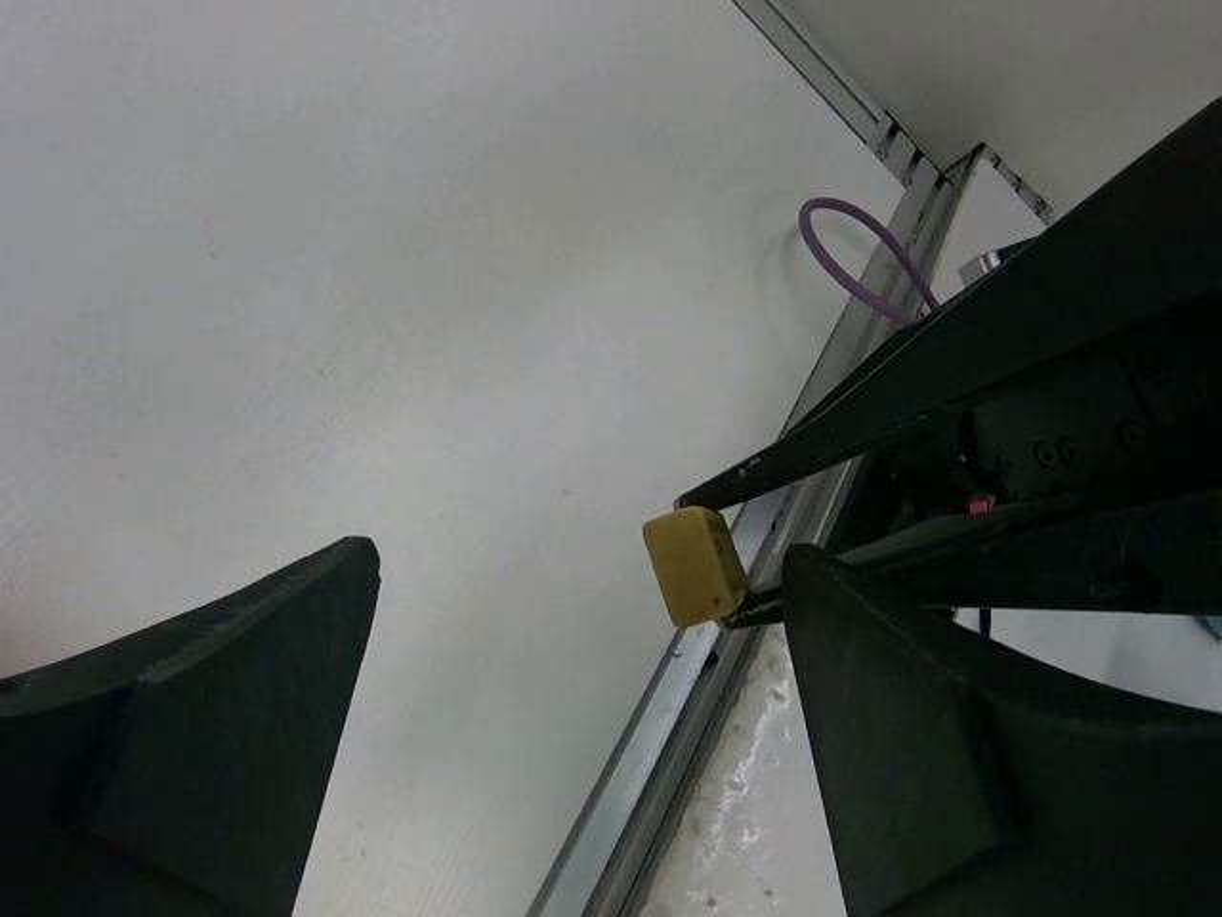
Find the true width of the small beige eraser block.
16 millimetres
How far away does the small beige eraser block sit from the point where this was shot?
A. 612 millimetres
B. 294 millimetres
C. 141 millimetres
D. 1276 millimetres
C.
